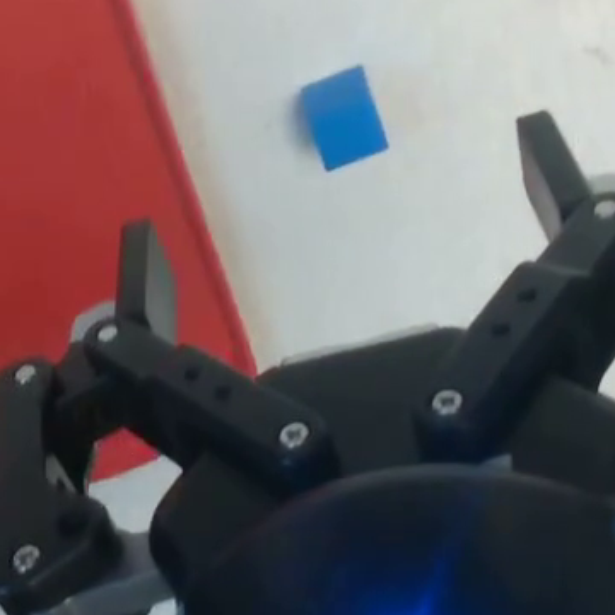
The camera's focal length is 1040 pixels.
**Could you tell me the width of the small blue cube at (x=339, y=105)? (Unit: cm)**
My estimate is 2.8 cm.

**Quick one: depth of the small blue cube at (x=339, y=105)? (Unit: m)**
0.446 m.

